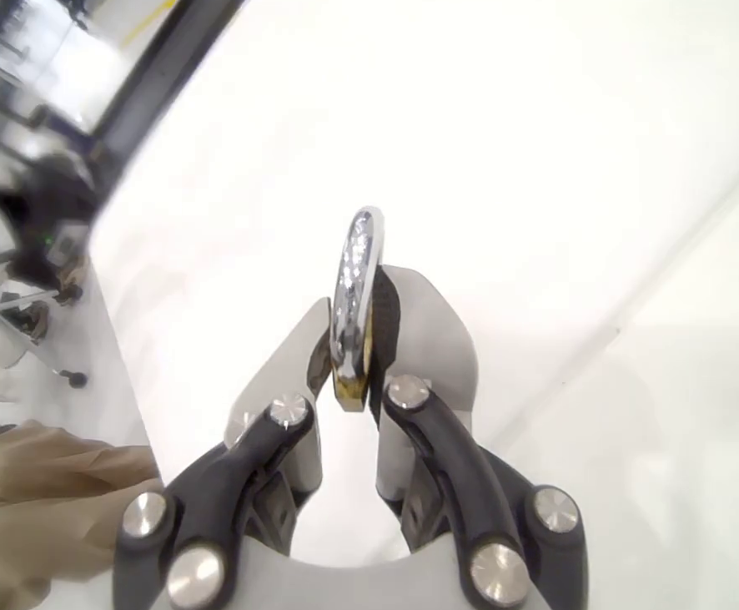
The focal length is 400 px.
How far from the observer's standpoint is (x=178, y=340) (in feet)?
0.942

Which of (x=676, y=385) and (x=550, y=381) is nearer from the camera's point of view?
(x=676, y=385)

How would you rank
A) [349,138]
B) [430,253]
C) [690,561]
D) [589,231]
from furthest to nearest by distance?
[349,138], [430,253], [589,231], [690,561]

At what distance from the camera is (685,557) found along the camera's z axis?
11.9 cm

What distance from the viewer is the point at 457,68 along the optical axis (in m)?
0.225

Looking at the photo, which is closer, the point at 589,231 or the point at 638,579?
the point at 638,579

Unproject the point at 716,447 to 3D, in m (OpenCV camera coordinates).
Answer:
(0.110, 0.045, 0.123)

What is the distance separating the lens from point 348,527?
17.8 cm

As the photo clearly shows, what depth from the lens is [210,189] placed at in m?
0.325

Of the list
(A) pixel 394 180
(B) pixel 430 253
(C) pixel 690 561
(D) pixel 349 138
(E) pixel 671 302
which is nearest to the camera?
(C) pixel 690 561

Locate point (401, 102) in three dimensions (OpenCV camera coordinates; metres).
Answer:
(0.019, -0.123, 0.240)

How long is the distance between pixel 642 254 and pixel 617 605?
121 millimetres

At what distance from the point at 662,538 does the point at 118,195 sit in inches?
20.08

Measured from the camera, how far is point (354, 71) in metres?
0.273

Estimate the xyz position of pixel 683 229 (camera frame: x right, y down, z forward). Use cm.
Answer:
(11.6, -2.8, 14.5)

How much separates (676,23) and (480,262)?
0.136m

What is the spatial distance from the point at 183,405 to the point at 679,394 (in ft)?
0.877

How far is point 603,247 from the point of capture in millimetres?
158

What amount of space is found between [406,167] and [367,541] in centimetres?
18.7

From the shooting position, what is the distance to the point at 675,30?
0.167 meters

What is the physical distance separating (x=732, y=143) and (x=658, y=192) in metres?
0.031

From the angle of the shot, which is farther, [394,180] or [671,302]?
[394,180]

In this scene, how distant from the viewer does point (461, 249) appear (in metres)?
0.189
